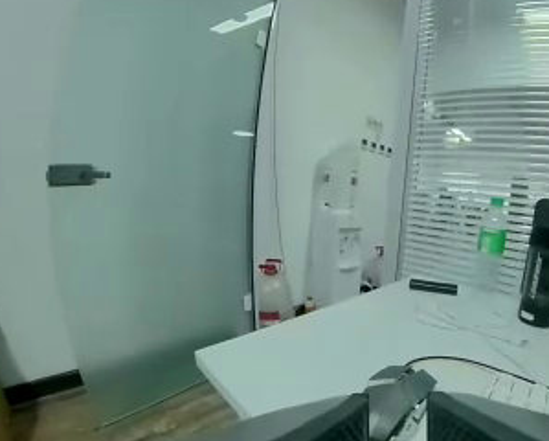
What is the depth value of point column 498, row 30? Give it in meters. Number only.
0.529
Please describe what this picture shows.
The picture shows an office interior with a frosted glass door, a white desk holding a few items, a white water dispenser against the wall, and a window or partition with horizontal blinds, with dark gripper fingers visible at the bottom edge.
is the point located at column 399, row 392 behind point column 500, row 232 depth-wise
no
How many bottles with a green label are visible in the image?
One.
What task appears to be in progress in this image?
No clear task is evident; the gripper is near a desk.
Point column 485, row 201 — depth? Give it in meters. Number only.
0.557
